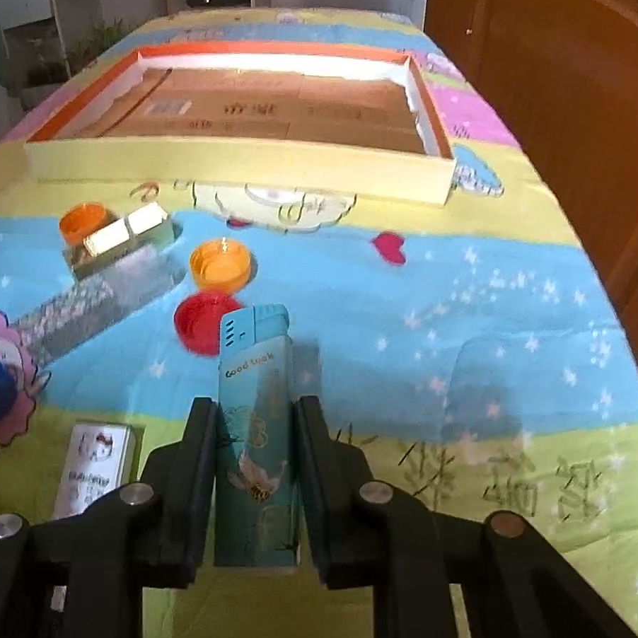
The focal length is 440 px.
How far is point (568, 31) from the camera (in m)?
0.394
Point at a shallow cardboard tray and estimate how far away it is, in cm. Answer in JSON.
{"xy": [235, 172], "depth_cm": 26.9}
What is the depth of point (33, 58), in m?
1.615
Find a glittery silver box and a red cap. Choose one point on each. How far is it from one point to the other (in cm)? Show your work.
Glittery silver box: pixel (93, 314), depth ~ 19.4 cm
Red cap: pixel (196, 321), depth ~ 19.7 cm
Difference across the image ~ 4.9 cm
Depth difference = 19.7 - 19.4 = 0.3 cm
Total distance = sqrt(difference across the image**2 + depth difference**2) = sqrt(4.9**2 + 0.3**2) = 4.9 cm
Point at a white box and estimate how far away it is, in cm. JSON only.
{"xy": [93, 470], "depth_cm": 14.6}
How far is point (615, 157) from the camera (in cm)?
39.2
